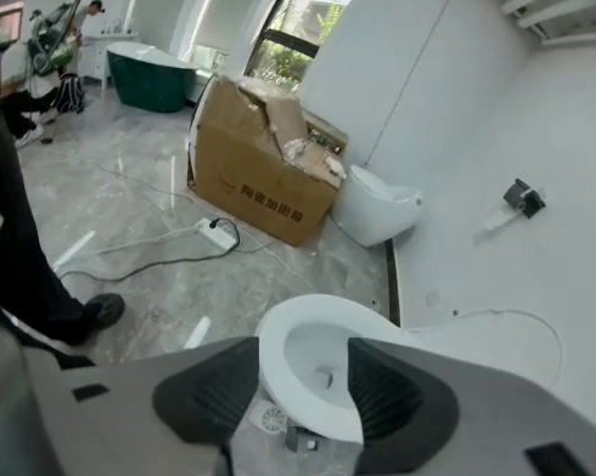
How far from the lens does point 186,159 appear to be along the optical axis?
1.230m

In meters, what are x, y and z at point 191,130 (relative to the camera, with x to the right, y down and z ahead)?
(-0.553, -0.567, 0.809)

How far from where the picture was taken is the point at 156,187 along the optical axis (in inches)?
37.68

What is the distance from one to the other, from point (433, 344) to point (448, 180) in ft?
4.797

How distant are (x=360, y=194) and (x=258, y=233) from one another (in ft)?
2.493

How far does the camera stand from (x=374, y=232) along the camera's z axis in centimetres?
135.6

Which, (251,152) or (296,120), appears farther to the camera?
(296,120)

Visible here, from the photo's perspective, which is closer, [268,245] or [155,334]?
[155,334]

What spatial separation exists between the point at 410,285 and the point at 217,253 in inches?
48.46

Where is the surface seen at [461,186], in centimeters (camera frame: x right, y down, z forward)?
(122.8, -40.3, 109.1)

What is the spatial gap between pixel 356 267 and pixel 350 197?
52.4 centimetres

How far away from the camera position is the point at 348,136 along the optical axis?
5.094 feet

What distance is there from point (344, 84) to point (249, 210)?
4.730ft

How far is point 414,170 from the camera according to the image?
5.147ft

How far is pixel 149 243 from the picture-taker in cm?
74.5

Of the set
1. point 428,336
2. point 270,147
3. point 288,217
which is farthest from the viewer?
point 288,217

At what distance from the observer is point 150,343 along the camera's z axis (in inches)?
20.27

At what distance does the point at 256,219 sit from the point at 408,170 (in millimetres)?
1531

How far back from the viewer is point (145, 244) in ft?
2.401

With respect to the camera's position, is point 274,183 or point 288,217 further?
point 288,217

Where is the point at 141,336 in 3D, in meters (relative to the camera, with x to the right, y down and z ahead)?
(-0.592, 0.368, 0.512)

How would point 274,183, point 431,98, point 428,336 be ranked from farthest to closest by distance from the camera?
point 431,98 → point 274,183 → point 428,336

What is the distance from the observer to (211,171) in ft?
3.038
